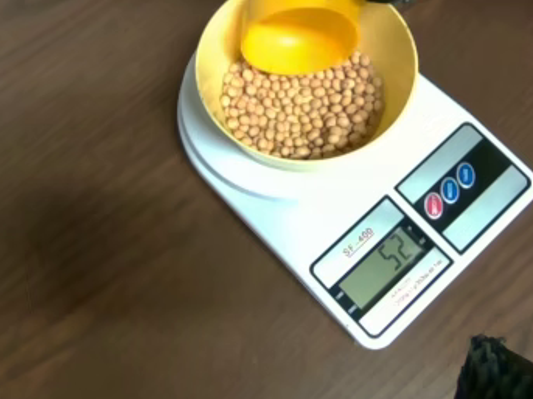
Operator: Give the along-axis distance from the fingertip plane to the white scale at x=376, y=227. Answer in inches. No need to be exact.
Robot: Approximately 8 in
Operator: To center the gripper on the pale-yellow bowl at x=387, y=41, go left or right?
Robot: Right
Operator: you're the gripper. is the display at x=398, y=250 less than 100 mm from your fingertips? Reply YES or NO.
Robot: NO
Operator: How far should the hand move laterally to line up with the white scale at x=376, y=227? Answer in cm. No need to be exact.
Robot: Right by 9 cm
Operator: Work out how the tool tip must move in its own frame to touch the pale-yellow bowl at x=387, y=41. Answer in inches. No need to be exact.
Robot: Right by 4 in, up by 1 in, forward by 9 in
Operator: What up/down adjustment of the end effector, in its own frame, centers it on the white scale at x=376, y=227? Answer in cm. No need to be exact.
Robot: Down by 8 cm
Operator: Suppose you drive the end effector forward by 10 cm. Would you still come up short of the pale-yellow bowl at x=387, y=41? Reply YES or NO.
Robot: YES
